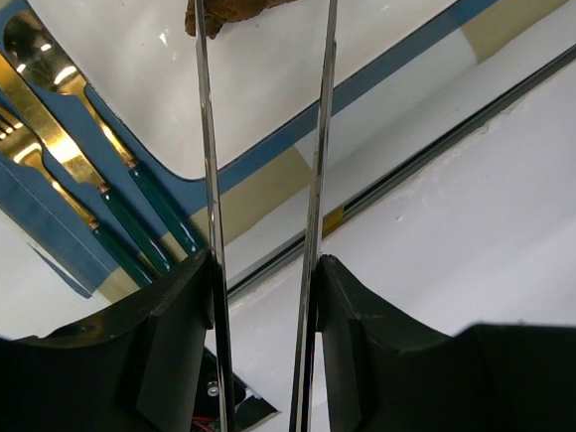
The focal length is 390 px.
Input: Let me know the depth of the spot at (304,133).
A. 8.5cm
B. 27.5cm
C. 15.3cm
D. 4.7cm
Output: B
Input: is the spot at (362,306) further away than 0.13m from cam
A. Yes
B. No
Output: B
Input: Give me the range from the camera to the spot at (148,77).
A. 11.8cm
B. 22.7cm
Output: B
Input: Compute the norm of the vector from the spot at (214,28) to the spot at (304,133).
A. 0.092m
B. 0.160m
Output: A
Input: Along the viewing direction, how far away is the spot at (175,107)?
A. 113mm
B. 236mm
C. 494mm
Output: B
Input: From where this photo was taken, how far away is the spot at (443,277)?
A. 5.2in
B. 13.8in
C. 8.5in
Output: B
